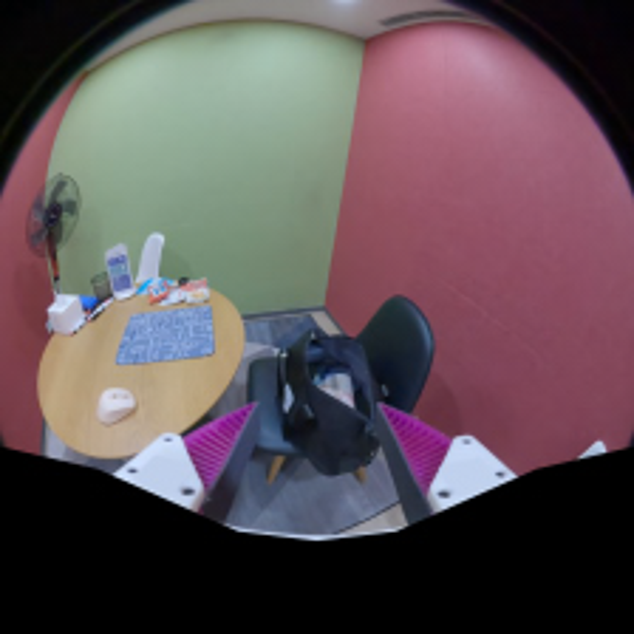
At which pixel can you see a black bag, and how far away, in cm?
[329,403], 52.2 cm

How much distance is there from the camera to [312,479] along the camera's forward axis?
3.249 feet

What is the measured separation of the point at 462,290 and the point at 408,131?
90.9 cm

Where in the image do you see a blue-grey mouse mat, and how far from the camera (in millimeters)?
(165,338), 609 millimeters

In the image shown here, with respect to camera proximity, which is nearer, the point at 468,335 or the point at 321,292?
the point at 468,335

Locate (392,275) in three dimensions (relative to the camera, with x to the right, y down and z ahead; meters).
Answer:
(0.432, -0.233, 1.381)

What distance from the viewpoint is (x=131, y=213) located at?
1159 mm

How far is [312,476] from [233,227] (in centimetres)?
157.5

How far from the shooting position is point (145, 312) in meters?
0.690

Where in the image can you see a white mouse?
(114, 403)

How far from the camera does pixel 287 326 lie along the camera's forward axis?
1989mm

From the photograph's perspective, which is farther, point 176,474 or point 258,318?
point 258,318

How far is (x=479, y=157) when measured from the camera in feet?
2.290

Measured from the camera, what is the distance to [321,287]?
2115 millimetres

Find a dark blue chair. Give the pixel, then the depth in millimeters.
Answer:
[406, 343], 754 millimeters

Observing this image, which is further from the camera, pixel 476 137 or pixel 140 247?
pixel 140 247

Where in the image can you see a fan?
(58,210)

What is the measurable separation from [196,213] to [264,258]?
23.99 inches

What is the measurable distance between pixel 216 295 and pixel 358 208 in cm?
117.0

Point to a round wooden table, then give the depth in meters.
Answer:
(199, 386), 0.503 meters

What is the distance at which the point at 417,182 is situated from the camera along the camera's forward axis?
1.067 m

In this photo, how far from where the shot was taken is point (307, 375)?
582 millimetres

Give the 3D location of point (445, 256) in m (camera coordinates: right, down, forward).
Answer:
(0.596, -0.279, 1.019)
